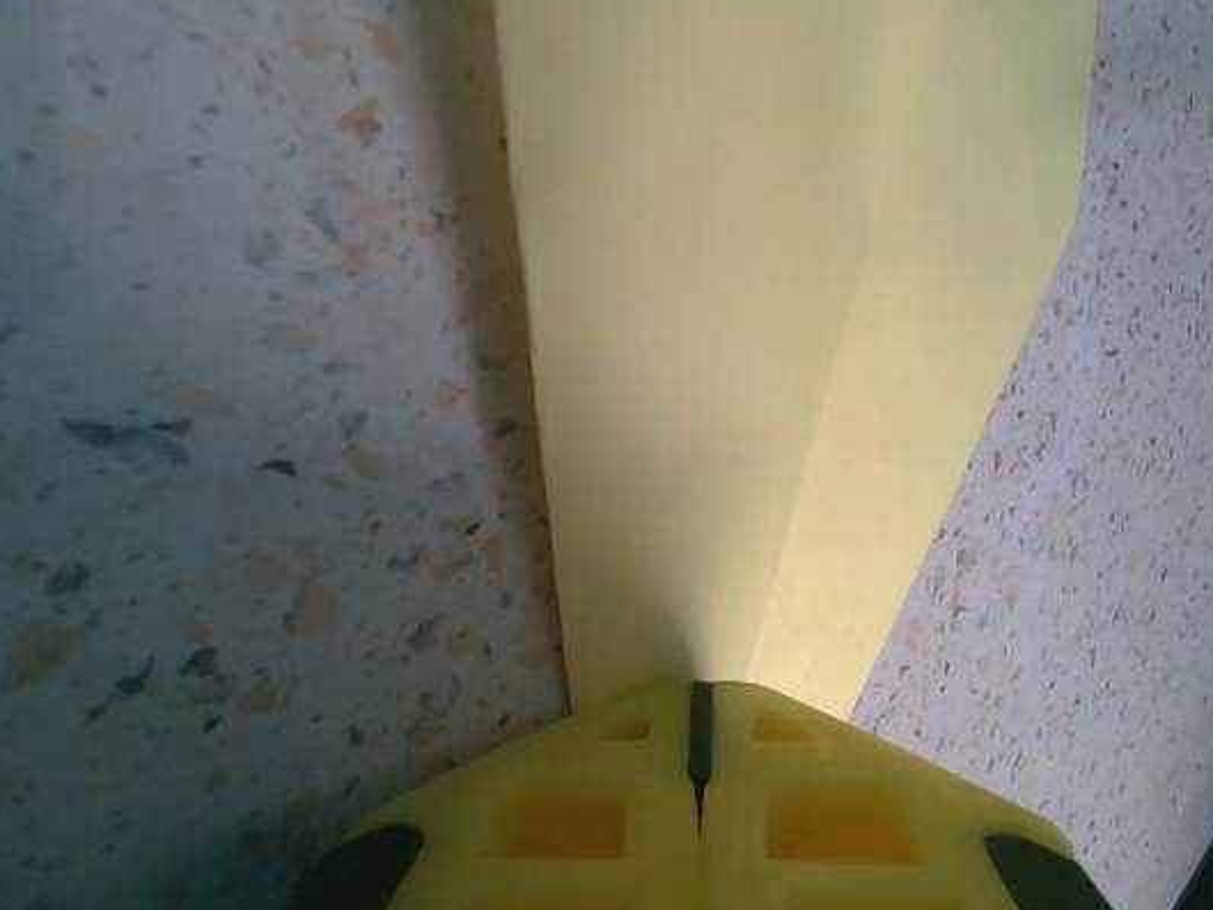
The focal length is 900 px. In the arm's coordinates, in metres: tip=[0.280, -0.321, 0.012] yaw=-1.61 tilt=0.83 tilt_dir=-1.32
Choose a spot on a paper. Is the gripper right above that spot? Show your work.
Paper: at (794, 72)
Going straight down, the gripper lands at: (678, 716)
Error right in the image ≈ 0.014 m
Error up in the image ≈ 0.066 m
Image right, in the arm's axes = (cos(yaw), sin(yaw)) = (cos(-1.61), sin(-1.61)) = (-0.039, -0.999)
Image up, in the arm's axes = (-sin(yaw), cos(yaw)) = (0.999, -0.039)
Move = error right × image right + error up × image up = 0.014 × (-0.039, -0.999) + 0.066 × (0.999, -0.039) = (0.065, -0.017) m
New position = tip + move = (0.280, -0.321) + (0.065, -0.017) = (0.345, -0.338) m
Distance to move = √(0.065² + (-0.017)²) = 0.067 m
Lined up (within 0.02 m)? 0.067 ≥ 0.02, so no
